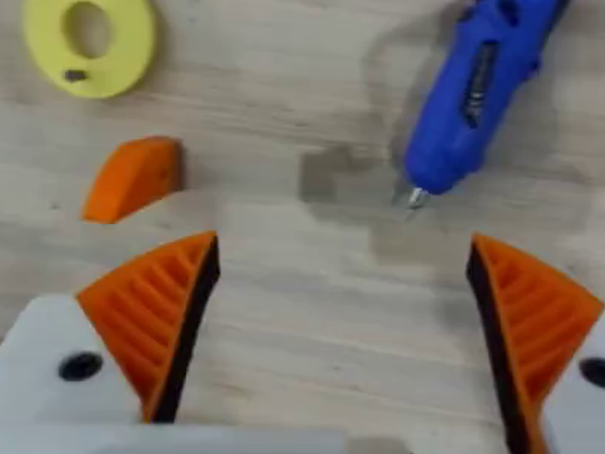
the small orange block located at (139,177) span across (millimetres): 39
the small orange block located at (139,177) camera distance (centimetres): 34
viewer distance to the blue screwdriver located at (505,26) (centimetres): 31
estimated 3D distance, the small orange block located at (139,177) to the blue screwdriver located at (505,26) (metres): 0.23
